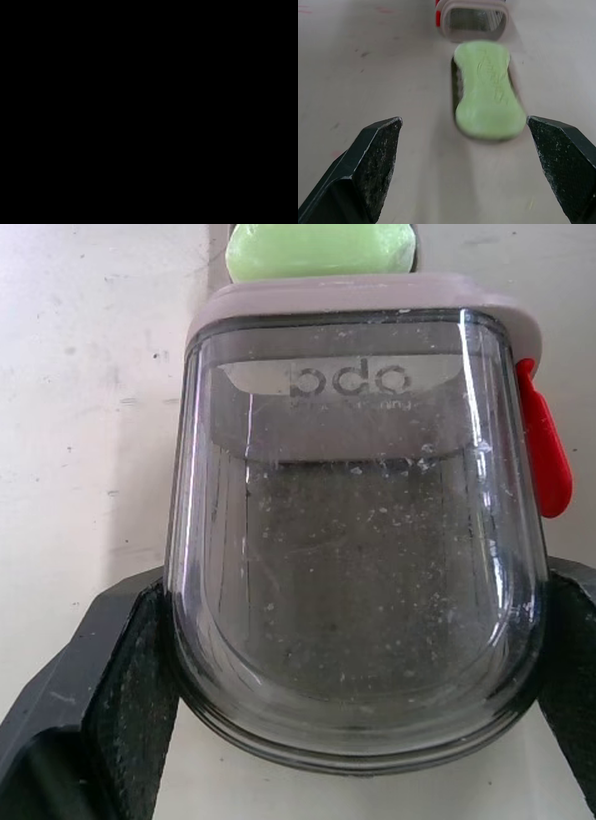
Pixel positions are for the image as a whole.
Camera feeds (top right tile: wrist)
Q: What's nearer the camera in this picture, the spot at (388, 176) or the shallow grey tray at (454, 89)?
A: The spot at (388, 176)
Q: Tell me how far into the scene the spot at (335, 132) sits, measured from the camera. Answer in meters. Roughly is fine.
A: 0.14 m
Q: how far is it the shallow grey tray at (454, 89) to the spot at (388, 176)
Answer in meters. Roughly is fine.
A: 0.11 m
